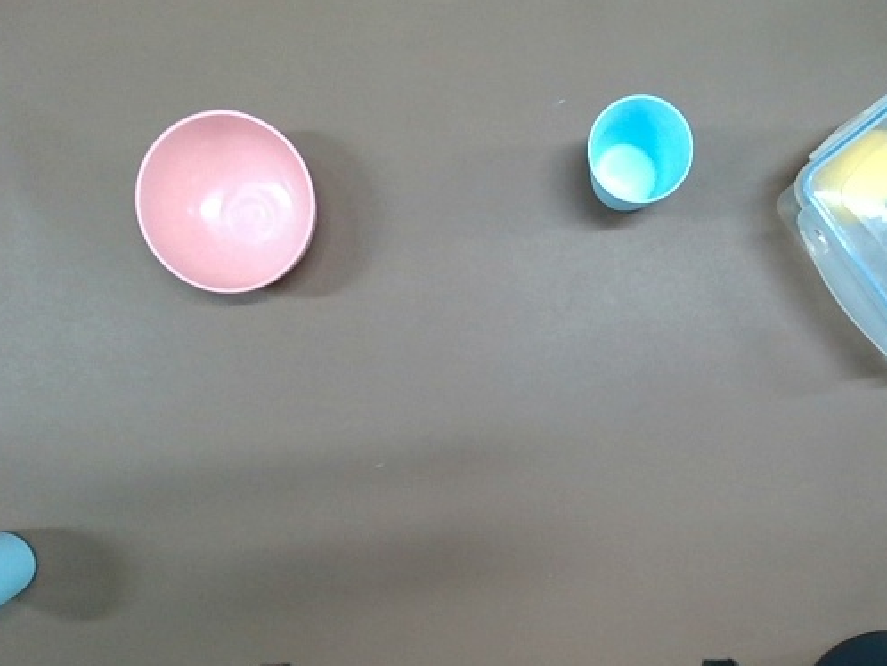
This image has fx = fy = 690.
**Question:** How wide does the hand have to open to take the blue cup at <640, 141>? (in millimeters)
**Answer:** About 81 mm.

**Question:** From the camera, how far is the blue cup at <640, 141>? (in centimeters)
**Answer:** About 55.3 cm.

